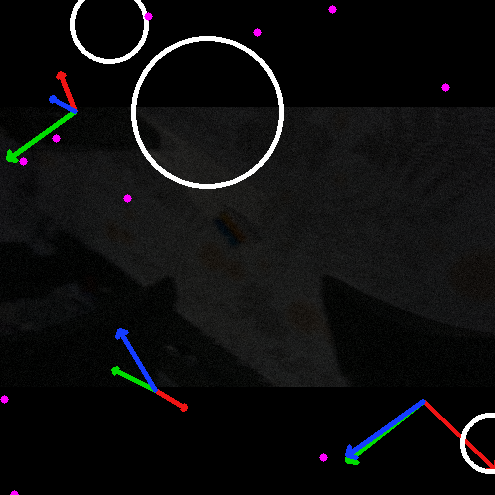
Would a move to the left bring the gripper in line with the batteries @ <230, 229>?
yes
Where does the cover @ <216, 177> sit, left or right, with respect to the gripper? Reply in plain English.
Left.
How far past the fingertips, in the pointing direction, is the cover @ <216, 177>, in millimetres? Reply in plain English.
Roughly 100mm.
